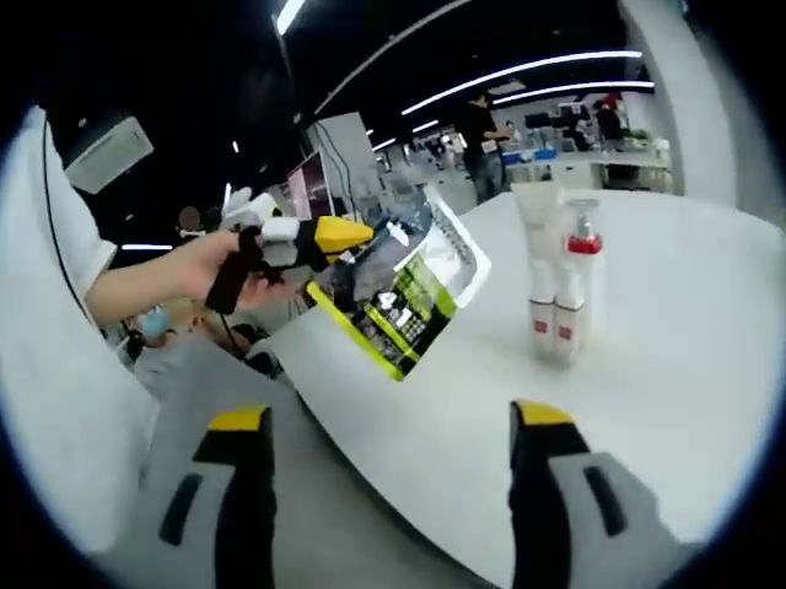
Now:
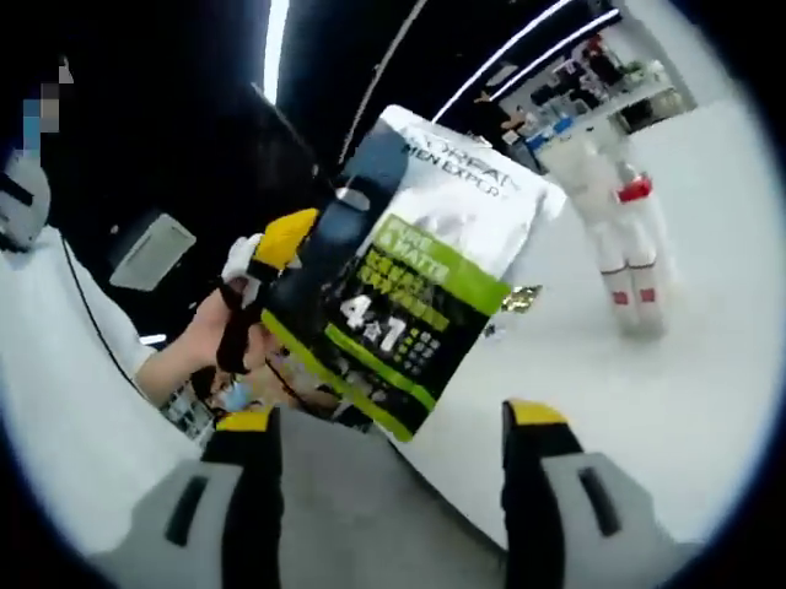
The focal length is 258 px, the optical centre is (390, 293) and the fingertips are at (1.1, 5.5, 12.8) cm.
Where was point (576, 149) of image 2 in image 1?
[548, 194]
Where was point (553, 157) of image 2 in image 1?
[523, 192]
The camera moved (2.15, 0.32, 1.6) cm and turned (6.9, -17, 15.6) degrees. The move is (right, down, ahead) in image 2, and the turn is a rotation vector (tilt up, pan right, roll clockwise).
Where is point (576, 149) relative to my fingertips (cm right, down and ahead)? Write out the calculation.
In image 1: (548, 194)
Lens distortion: too large to triangulate
Estimated depth ≈ 15.7 cm
Right of the camera ≈ 16.5 cm
Down from the camera ≈ -12.8 cm
From the fingertips = (right, down, depth) - fingertips = (16.5, -12.8, 15.7) - (1.1, 5.5, 12.8) = (15.4, -18.3, 2.9) cm
Between the fingers? no
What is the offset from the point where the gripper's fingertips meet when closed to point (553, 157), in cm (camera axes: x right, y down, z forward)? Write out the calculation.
In image 1: (523, 192)
Lens distortion: too large to triangulate
Estimated depth ≈ 18.2 cm
Right of the camera ≈ 15.3 cm
Down from the camera ≈ -12.8 cm
From the fingertips = (right, down, depth) - fingertips = (15.3, -12.8, 18.2) - (1.1, 5.5, 12.8) = (14.2, -18.3, 5.4) cm
Between the fingers? no
